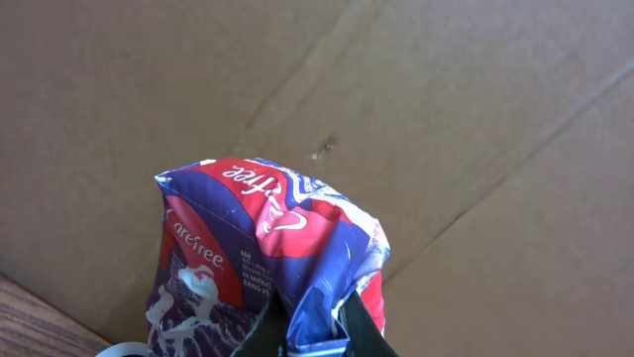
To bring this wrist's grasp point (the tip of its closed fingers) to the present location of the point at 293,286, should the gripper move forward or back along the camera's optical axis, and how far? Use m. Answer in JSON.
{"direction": "back", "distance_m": 0.019}

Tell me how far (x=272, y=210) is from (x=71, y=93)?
0.200 metres

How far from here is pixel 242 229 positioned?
0.307 ft

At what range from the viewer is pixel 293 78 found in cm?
19.9

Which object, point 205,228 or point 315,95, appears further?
point 315,95

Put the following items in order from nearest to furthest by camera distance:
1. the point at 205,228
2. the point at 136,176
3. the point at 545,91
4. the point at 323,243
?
the point at 323,243, the point at 205,228, the point at 545,91, the point at 136,176

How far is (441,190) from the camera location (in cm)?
21.6

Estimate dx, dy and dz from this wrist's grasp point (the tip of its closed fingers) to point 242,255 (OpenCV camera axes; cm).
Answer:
(-2.1, -1.2, 0.0)

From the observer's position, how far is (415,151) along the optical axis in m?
0.208

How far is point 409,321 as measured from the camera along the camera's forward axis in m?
0.252

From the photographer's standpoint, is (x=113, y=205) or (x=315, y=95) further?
(x=113, y=205)

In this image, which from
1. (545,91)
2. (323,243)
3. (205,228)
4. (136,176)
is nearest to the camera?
(323,243)

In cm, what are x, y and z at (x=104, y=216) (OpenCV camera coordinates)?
(-15.6, 2.9, 23.7)

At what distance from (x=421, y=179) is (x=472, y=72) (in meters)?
0.072

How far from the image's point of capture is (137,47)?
0.653ft

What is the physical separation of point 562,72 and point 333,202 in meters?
0.178

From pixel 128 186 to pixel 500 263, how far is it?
0.274 m

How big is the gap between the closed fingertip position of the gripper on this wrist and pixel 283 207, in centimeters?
2.7

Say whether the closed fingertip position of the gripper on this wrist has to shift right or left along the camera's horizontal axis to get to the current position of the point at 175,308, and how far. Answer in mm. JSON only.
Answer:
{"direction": "left", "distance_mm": 51}

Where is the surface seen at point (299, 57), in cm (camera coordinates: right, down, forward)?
(-0.9, -7.3, 19.4)

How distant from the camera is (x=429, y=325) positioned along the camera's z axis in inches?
9.92

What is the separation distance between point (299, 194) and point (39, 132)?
0.731 ft

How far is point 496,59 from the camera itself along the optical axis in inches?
7.34

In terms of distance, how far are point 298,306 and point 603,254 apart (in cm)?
25.7

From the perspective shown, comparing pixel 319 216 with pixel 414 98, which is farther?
pixel 414 98

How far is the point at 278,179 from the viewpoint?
10.9 centimetres

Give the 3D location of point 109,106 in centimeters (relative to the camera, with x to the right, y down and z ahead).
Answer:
(-13.6, -4.7, 21.2)
